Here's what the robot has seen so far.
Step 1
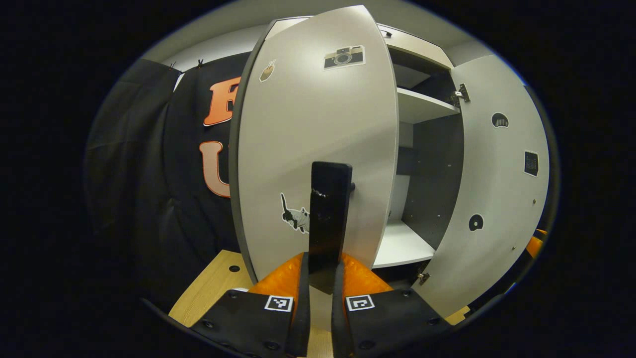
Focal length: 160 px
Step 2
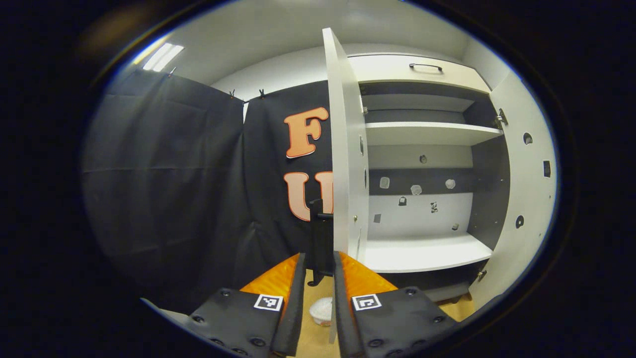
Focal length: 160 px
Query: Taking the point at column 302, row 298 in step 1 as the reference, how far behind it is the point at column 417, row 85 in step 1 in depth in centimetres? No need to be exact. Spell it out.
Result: nine centimetres
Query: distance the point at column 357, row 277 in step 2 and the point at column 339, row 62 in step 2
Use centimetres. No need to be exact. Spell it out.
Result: twenty-one centimetres
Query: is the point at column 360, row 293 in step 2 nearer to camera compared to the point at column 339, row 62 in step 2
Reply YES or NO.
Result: YES
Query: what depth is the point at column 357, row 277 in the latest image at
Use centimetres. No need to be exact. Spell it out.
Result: eight centimetres
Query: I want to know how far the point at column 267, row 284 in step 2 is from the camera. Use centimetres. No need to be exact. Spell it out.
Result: eight centimetres
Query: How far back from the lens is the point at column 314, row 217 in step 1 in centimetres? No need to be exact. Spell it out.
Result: ten centimetres
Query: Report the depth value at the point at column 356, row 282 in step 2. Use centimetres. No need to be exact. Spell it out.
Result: eight centimetres
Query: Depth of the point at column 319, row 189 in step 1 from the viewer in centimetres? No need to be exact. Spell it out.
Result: ten centimetres
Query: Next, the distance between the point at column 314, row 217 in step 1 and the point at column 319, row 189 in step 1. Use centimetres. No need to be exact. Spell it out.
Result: two centimetres
